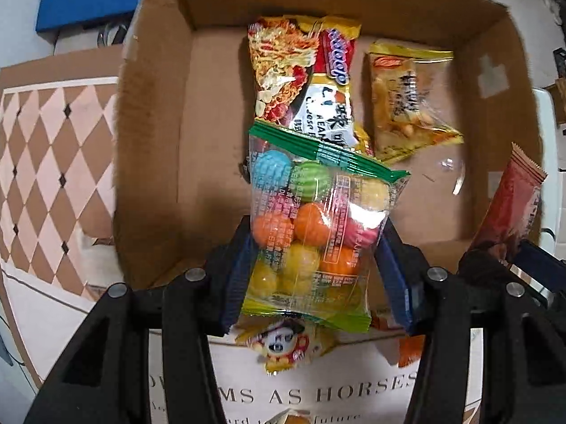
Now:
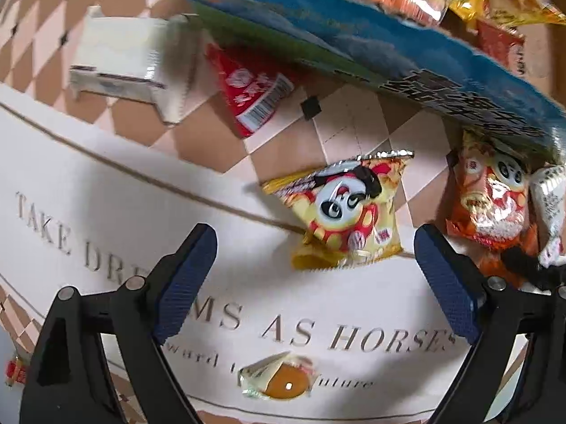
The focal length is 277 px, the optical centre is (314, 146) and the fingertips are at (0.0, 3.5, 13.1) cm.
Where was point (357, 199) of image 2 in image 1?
[290, 336]
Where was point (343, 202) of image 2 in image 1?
[282, 340]
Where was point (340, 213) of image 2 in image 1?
[282, 347]
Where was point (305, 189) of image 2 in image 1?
[258, 339]
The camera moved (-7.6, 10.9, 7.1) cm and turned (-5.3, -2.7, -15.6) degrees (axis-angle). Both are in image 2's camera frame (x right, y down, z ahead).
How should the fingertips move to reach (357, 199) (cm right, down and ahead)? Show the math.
Match in image 1: (290, 336)
Lens distortion: too large to triangulate
Estimated depth ~ 15.0 cm
Right of the camera = (x - centre x) * depth / focal length = (357 - 314) * 15.0 / 277 = 2.3 cm
Down from the camera = (y - centre y) * depth / focal length = (199 - 146) * 15.0 / 277 = 2.9 cm
From the fingertips = (right, down, depth) - fingertips = (2.3, 2.9, 15.0) - (0.0, 3.5, 13.1) = (2.3, -0.6, 1.9) cm
Is that point where the fingertips would close? no
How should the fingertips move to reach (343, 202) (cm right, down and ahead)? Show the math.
Match in image 1: (282, 340)
Lens distortion: too large to triangulate
Estimated depth ~ 14.9 cm
Right of the camera = (x - centre x) * depth / focal length = (343 - 314) * 14.9 / 277 = 1.6 cm
Down from the camera = (y - centre y) * depth / focal length = (202 - 146) * 14.9 / 277 = 3.0 cm
From the fingertips = (right, down, depth) - fingertips = (1.6, 3.0, 14.9) - (0.0, 3.5, 13.1) = (1.6, -0.5, 1.8) cm
Is that point where the fingertips would close? no
